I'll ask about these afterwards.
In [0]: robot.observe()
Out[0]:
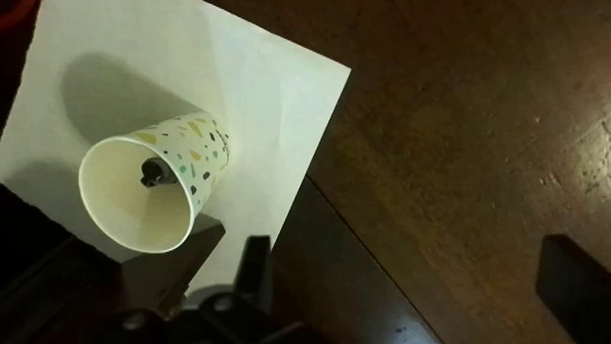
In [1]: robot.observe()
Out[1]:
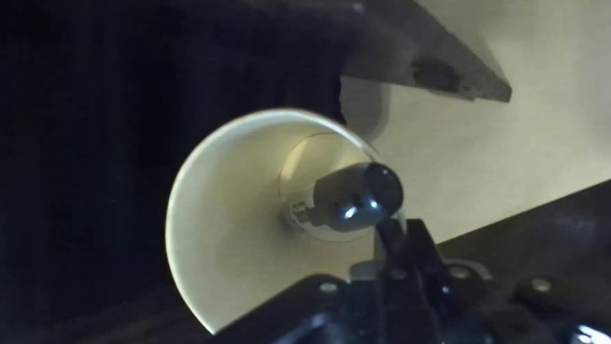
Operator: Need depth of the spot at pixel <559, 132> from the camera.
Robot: 295mm
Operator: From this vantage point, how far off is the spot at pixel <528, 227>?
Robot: 305mm
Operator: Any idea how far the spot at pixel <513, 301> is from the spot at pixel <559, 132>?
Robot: 217mm
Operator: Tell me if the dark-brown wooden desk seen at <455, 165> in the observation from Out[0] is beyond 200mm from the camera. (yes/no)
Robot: yes
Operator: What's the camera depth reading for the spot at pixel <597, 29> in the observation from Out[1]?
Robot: 285mm
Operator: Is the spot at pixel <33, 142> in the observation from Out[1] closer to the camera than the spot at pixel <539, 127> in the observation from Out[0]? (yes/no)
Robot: yes
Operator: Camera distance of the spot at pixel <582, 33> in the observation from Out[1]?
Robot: 289mm
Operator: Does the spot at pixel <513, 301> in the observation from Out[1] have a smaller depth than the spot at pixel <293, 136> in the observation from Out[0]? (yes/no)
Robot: yes
